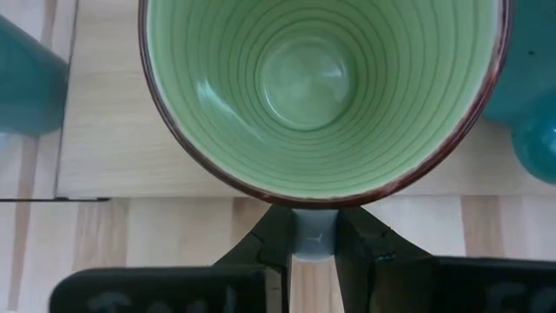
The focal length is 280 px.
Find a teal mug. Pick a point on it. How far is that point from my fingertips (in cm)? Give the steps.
Where the fingertips would meet: at (306, 206), depth ≈ 10.9 cm
Teal mug: at (33, 69), depth ≈ 20.4 cm
Ahead = object depth - fingertip depth = 20.4 - 10.9 = 9.5 cm
Right of the fingertips ≈ -19.0 cm
Down from the fingertips ≈ -8.3 cm
Total distance = √(ahead² + right² + down²) = √(9.5² + (-19.0)² + (-8.3)²) = 22.8 cm
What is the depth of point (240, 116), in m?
0.099
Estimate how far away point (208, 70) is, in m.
0.090
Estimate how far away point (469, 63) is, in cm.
6.9
